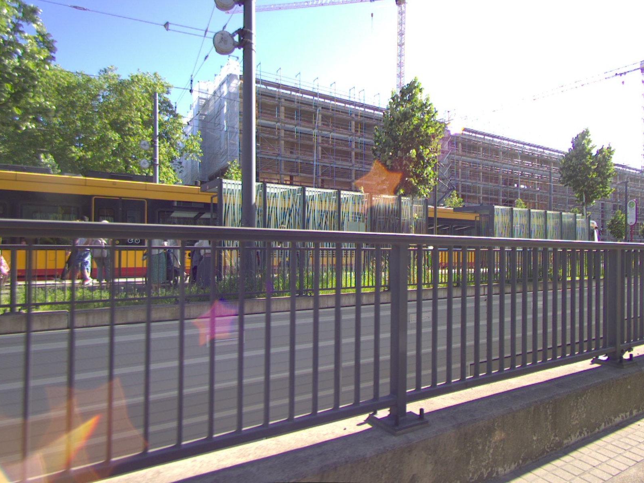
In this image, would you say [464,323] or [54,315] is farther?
[464,323]

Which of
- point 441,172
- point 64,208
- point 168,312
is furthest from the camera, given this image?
point 441,172

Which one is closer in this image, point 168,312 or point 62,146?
point 168,312

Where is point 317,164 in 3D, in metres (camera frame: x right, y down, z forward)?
(-0.65, -9.70, 52.17)

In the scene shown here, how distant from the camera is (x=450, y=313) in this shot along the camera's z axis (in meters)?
10.5

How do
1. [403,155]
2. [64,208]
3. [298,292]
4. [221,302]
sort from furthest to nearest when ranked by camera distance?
[64,208]
[403,155]
[298,292]
[221,302]

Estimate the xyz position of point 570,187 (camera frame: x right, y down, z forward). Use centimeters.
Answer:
(1061, -222, 1711)

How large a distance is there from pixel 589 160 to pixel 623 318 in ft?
51.5

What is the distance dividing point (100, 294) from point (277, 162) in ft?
137

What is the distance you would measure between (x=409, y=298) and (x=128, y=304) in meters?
6.29

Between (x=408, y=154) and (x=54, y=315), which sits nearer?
(x=54, y=315)

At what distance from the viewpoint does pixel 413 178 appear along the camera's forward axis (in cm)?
1142

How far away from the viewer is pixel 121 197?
40.0ft

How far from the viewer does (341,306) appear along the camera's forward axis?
28.5 feet

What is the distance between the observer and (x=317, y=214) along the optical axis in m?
11.5

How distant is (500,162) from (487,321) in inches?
2700

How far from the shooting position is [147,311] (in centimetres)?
670

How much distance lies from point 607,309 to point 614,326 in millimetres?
160

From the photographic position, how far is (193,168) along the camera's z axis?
52.2 m

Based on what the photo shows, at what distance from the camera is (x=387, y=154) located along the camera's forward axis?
11208mm

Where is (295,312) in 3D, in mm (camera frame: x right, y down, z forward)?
(-554, 1400, 8107)

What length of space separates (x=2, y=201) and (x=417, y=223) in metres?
12.4

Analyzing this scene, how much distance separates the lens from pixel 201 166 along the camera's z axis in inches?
2008
